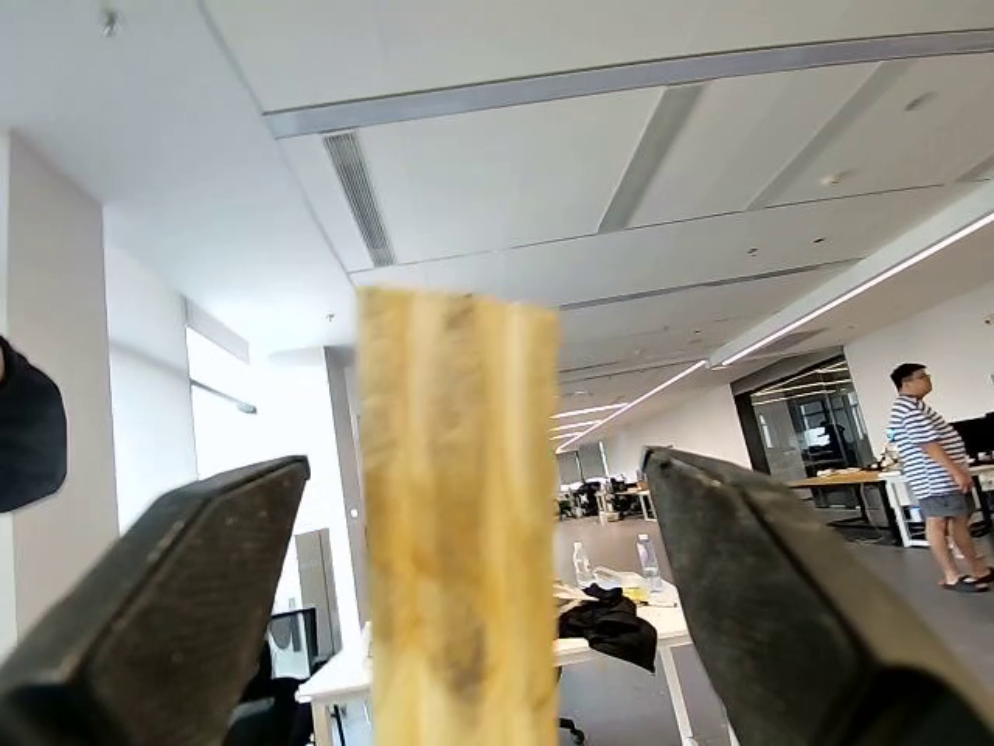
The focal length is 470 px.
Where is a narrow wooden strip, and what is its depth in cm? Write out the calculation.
Location: (457, 369)
Opposite edges: (368, 517), (550, 517)
Size in pixels = 550 − 368 = 182 px
Physical size ≈ 3.5 cm
Distance from the camera = focal length × physical size ÷ size in pixels = 470 × 3.5 ÷ 182 = 9.0 cm
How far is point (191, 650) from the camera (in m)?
0.06
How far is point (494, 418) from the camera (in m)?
0.09
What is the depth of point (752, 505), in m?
0.07
